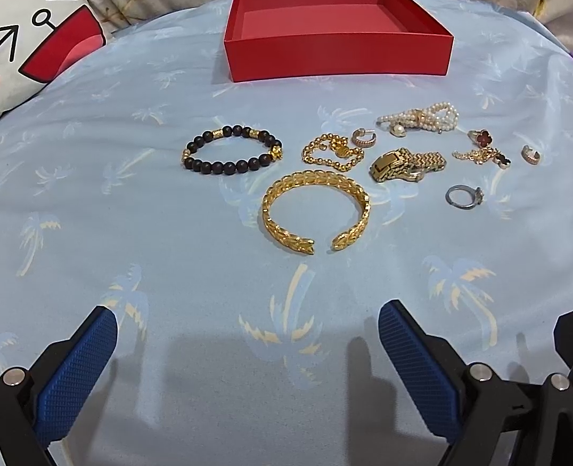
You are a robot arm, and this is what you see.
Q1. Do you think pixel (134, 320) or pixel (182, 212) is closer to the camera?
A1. pixel (134, 320)

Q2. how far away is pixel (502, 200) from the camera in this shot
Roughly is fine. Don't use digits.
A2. eighteen centimetres

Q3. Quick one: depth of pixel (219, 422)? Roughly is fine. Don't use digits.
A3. eleven centimetres

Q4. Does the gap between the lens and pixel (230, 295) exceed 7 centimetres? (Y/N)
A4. Y

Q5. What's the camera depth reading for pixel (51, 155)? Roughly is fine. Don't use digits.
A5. twenty-five centimetres

